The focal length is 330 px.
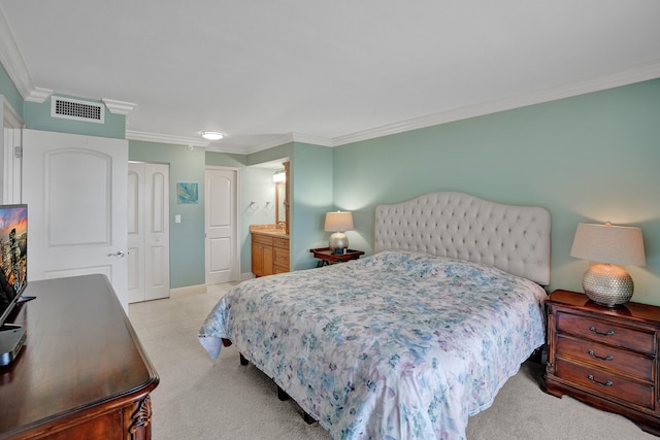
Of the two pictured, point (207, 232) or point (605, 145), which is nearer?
point (605, 145)

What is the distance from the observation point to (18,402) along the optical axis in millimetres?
804

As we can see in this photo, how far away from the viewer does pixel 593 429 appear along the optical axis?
206 centimetres

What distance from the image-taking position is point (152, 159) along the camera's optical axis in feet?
15.3

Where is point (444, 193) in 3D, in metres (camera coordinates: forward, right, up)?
(3.62, 1.25, 0.29)

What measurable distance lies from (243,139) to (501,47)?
148 inches

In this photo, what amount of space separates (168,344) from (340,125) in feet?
10.1

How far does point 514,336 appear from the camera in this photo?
7.34 ft

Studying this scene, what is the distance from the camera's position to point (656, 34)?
1974mm

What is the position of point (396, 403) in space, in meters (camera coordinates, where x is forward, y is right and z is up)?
(1.46, 0.29, -0.81)

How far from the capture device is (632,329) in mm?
2143

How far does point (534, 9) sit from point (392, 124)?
236 centimetres

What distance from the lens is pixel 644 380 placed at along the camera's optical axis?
2096 millimetres

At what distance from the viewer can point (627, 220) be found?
251cm

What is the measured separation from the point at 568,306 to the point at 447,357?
135 centimetres

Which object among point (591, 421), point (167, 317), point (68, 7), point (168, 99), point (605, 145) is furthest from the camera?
point (167, 317)

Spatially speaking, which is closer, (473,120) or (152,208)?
(473,120)

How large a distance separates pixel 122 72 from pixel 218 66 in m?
0.77

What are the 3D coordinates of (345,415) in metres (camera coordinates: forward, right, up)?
(1.60, 0.08, -0.94)

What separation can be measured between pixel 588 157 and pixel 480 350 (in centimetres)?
196

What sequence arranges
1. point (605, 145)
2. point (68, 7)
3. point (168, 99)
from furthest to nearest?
1. point (168, 99)
2. point (605, 145)
3. point (68, 7)

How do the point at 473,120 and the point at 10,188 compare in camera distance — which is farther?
the point at 473,120

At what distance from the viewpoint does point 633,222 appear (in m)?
2.48
